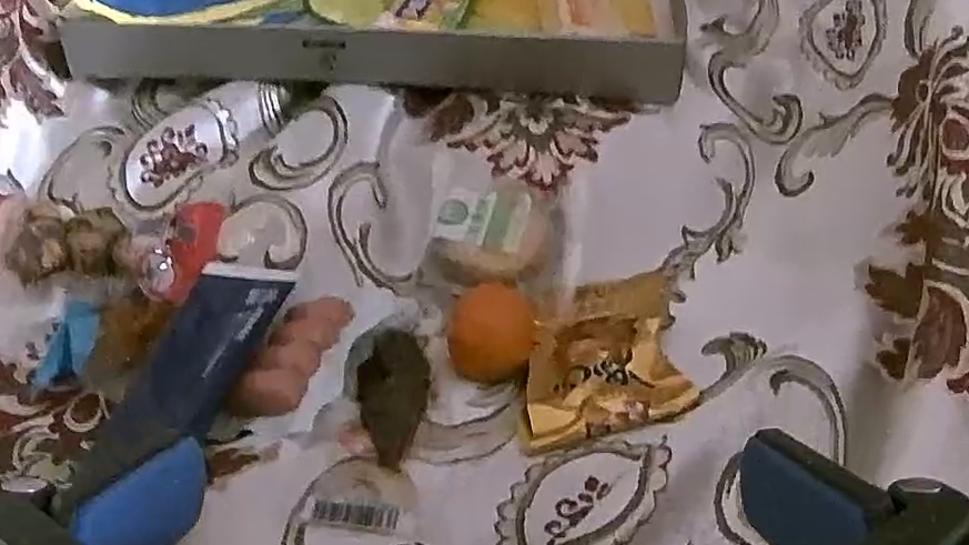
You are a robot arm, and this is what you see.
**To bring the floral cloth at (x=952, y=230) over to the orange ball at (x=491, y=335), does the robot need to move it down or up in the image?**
Down.

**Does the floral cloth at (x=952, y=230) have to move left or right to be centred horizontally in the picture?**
Left.

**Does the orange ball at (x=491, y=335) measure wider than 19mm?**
Yes.

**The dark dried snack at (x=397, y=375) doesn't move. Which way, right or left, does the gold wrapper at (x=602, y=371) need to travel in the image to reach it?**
Left.

